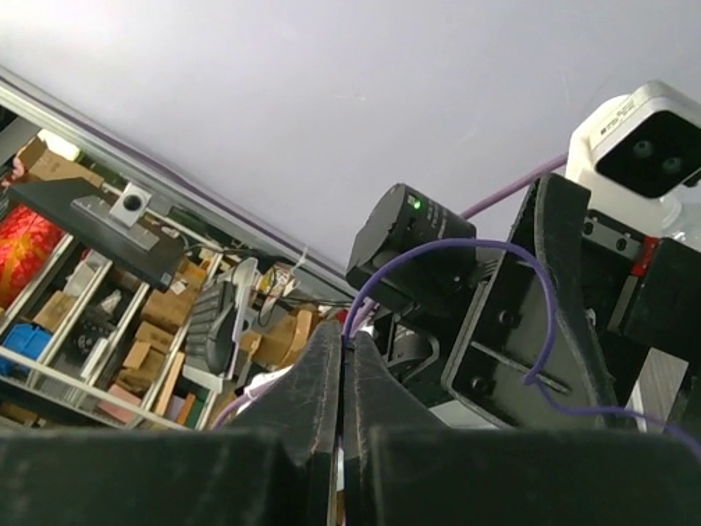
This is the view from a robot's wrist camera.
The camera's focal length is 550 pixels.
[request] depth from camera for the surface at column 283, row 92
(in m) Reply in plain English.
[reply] 0.627 metres.
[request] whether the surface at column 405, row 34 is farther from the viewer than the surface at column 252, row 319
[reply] no
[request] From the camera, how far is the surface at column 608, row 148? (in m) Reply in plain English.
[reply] It's roughly 0.248 metres from the lens.
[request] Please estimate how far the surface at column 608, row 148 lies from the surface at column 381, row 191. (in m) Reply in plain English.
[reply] It comes to 0.469 metres.
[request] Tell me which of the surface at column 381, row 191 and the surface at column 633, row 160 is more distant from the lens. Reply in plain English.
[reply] The surface at column 381, row 191 is the more distant one.
